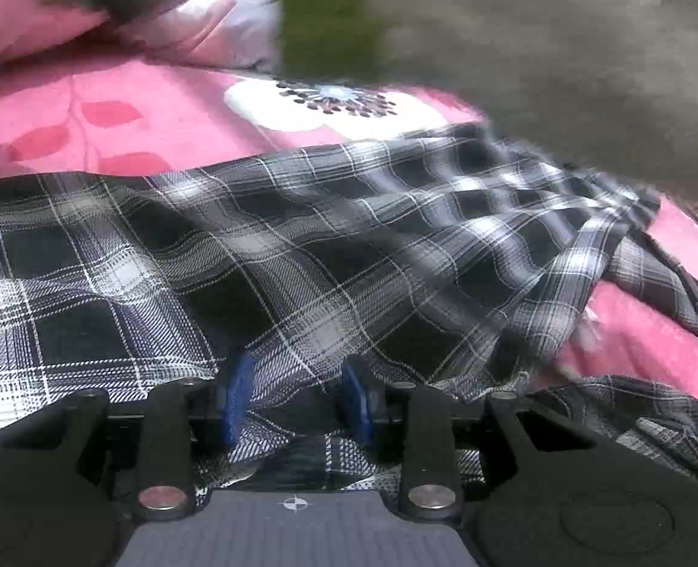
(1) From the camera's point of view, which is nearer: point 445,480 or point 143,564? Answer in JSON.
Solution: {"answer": "point 143,564"}
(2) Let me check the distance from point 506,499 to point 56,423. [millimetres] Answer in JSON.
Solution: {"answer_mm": 84}
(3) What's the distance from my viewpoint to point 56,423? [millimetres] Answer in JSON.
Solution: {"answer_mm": 76}
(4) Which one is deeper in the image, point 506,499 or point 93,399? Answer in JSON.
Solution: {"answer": "point 93,399"}
